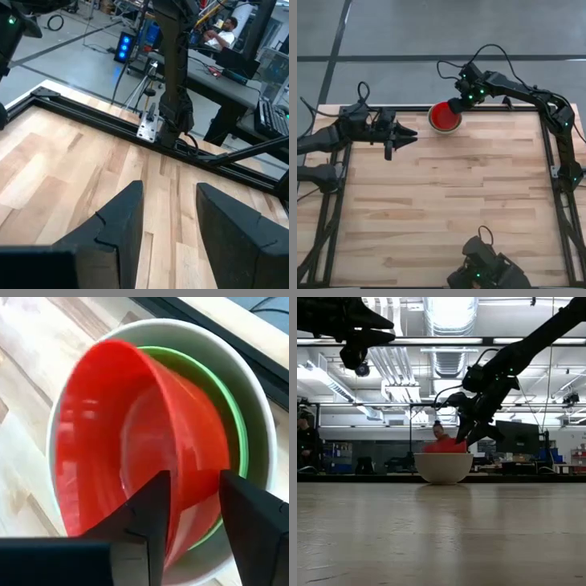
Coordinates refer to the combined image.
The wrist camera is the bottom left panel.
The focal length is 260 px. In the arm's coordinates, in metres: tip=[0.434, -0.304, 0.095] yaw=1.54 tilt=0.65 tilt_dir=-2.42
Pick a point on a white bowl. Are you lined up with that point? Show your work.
White bowl: pixel (260, 417)
Where the gripper would land if lowered straight down: (201, 486)
Gap right in the picture ~ 0.022 m
Gap up in the picture ~ 0.030 m
Picture right, in the arm's axes = (cos(yaw), sin(yaw)) = (cos(1.54), sin(1.54)) = (0.031, 1.000)
Picture up, in the arm's axes = (-sin(yaw), cos(yaw)) = (-1.000, 0.031)
Move = gap right * picture right + gap up * picture up = 0.022 * (0.031, 1.000) + 0.030 * (-1.000, 0.031) = (-0.029, 0.023) m
New position = tip + move = (0.434, -0.304) + (-0.029, 0.023) = (0.405, -0.281) m
Distance to move = sqrt((-0.029)**2 + 0.023**2) = 0.037 m
Lined up (within 0.02 m)? 0.037 >= 0.02, so no
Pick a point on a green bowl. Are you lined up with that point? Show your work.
Green bowl: pixel (238, 429)
Where the gripper would land if lowered straight down: (201, 486)
Gap right in the picture ~ 0.010 m
Gap up in the picture ~ 0.026 m
Picture right, in the arm's axes = (cos(yaw), sin(yaw)) = (cos(1.54), sin(1.54)) = (0.031, 1.000)
Picture up, in the arm's axes = (-sin(yaw), cos(yaw)) = (-1.000, 0.031)
Move = gap right * picture right + gap up * picture up = 0.010 * (0.031, 1.000) + 0.026 * (-1.000, 0.031) = (-0.026, 0.011) m
New position = tip + move = (0.434, -0.304) + (-0.026, 0.011) = (0.408, -0.293) m
Distance to move = sqrt((-0.026)**2 + 0.011**2) = 0.028 m
Lined up (within 0.02 m)? 0.028 >= 0.02, so no
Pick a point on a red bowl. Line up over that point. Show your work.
Red bowl: pixel (129, 433)
Where the gripper would land if lowered straight down: (201, 486)
Gap right in the picture ~ -0.065 m
Gap up in the picture ~ 0.029 m
Picture right, in the arm's axes = (cos(yaw), sin(yaw)) = (cos(1.54), sin(1.54)) = (0.031, 1.000)
Picture up, in the arm's axes = (-sin(yaw), cos(yaw)) = (-1.000, 0.031)
Move = gap right * picture right + gap up * picture up = -0.065 * (0.031, 1.000) + 0.029 * (-1.000, 0.031) = (-0.031, -0.064) m
New position = tip + move = (0.434, -0.304) + (-0.031, -0.064) = (0.403, -0.368) m
Distance to move = sqrt((-0.031)**2 + (-0.064)**2) = 0.071 m
Already lined up (within 0.02 m)? 0.071 >= 0.02, so no
